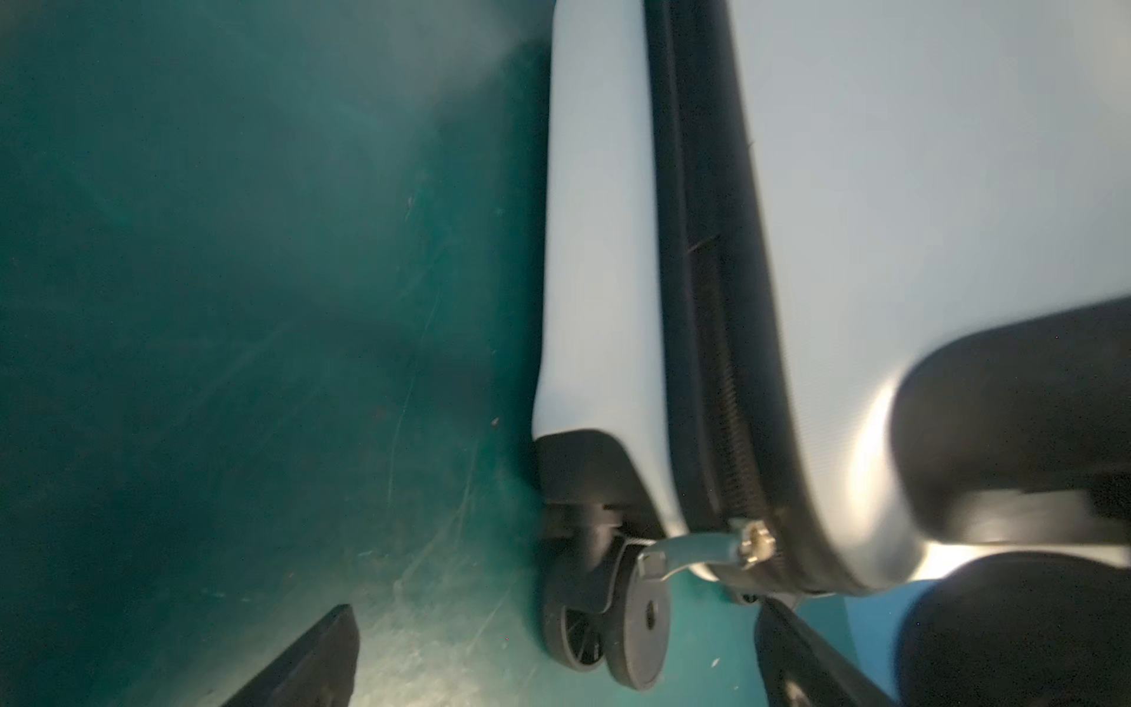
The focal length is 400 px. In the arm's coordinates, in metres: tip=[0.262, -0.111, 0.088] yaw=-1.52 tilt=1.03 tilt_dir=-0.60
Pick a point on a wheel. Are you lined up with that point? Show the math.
Wheel: at (638, 617)
Spot straight below the gripper: (406, 562)
Gap right in the image ≈ 0.091 m
Gap up in the image ≈ -0.027 m
Image right, in the arm's axes = (cos(yaw), sin(yaw)) = (cos(-1.52), sin(-1.52)) = (0.051, -0.999)
Image up, in the arm's axes = (-sin(yaw), cos(yaw)) = (0.999, 0.051)
Move = gap right × image right + gap up × image up = 0.091 × (0.051, -0.999) + (-0.027) × (0.999, 0.051) = (-0.022, -0.092) m
New position = tip + move = (0.262, -0.111) + (-0.022, -0.092) = (0.240, -0.203) m
Distance to move = √((-0.022)² + (-0.092)²) = 0.095 m
Lined up (within 0.02 m)? 0.095 ≥ 0.02, so no
